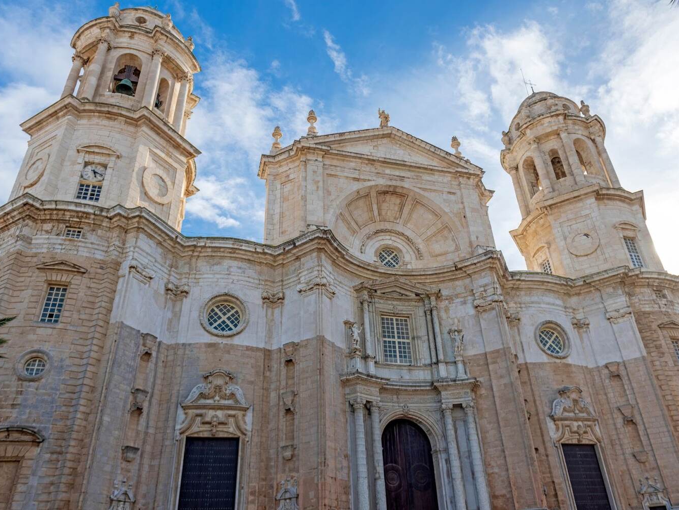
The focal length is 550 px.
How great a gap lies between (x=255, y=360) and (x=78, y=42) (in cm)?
2037

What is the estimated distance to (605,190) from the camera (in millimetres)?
30967

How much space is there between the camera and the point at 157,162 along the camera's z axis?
26045 millimetres

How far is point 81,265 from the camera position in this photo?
20.5 m

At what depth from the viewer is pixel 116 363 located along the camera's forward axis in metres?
18.8

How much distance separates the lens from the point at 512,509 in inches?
808

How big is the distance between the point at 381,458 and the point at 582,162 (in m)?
24.0

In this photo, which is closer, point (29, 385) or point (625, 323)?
point (29, 385)

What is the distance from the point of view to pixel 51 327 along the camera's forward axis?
62.1ft

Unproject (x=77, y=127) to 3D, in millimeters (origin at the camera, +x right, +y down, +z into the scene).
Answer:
(-11772, -5706, 25172)

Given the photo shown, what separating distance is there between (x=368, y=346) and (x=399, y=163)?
10576 mm

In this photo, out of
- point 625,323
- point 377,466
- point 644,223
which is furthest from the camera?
point 644,223

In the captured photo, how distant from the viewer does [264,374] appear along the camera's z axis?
22.0 meters

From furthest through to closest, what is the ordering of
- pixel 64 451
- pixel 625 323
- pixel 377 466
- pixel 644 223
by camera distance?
pixel 644 223 > pixel 625 323 > pixel 377 466 > pixel 64 451

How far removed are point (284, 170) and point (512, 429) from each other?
52.3 ft

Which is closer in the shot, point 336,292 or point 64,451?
point 64,451

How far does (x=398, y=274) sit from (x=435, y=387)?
5.76 meters

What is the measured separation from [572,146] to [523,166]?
331 cm

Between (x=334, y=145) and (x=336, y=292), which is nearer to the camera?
(x=336, y=292)

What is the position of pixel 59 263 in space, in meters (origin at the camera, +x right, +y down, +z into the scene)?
(-10.06, 0.30, 20.19)

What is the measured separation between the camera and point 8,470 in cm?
1656

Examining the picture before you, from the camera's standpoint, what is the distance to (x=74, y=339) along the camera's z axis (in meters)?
19.0

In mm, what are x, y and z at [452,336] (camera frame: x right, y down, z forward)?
(5025, 3632, 24477)
